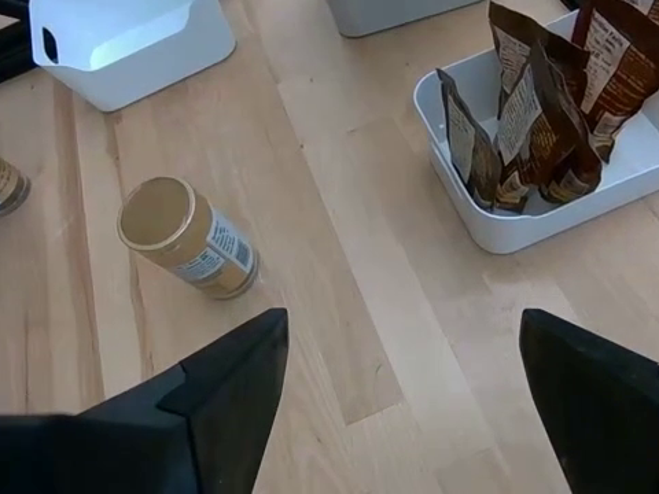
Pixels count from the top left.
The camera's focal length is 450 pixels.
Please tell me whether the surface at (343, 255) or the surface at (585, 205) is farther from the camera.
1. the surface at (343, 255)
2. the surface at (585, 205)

1

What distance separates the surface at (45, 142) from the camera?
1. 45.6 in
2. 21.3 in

2

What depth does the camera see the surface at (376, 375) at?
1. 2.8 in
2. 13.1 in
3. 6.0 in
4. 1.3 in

2

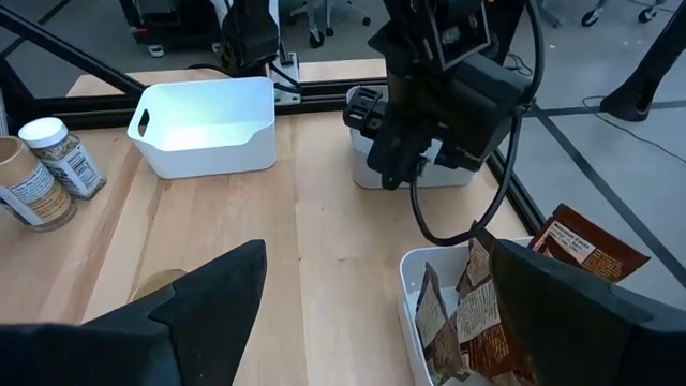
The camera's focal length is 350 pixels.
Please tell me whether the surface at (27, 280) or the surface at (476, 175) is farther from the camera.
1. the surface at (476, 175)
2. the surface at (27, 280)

1

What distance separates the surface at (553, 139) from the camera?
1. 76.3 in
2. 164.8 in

1

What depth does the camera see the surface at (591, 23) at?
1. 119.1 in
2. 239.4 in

1

